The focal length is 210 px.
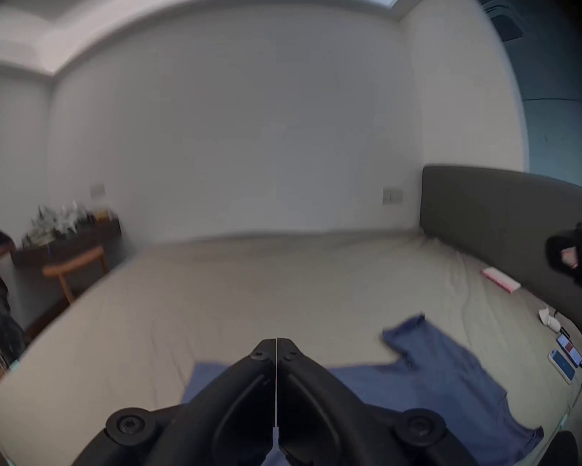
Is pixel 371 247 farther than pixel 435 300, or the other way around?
pixel 371 247

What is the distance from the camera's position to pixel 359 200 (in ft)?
4.448

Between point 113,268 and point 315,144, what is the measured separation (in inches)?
72.02

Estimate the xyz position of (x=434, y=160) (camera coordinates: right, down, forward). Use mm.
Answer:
(1035, -541, 1210)

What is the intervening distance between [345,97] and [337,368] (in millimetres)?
1464

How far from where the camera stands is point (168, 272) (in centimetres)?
83.9

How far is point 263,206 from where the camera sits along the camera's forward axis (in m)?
1.300

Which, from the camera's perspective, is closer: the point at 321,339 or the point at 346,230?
the point at 321,339

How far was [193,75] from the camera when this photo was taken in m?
1.021

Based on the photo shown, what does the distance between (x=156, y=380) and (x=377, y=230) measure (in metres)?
1.486

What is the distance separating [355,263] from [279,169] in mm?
733

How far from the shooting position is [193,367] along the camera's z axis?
36.0cm

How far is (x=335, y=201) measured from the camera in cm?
134.3

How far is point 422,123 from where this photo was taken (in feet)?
4.077

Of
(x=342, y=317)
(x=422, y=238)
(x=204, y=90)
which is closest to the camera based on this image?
(x=342, y=317)

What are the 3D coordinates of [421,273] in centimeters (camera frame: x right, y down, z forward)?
(56.0, 16.3, 76.5)

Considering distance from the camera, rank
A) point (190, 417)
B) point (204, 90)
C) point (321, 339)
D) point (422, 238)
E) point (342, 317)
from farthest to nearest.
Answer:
point (422, 238) > point (204, 90) > point (342, 317) > point (321, 339) > point (190, 417)

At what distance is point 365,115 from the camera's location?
47.77 inches

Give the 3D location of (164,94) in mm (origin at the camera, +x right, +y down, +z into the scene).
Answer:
(-825, -968, 1021)

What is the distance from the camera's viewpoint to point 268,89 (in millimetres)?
1116

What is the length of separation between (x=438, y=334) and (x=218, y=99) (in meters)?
1.554

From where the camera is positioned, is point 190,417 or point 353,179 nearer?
point 190,417

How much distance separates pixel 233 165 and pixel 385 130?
105.6 cm
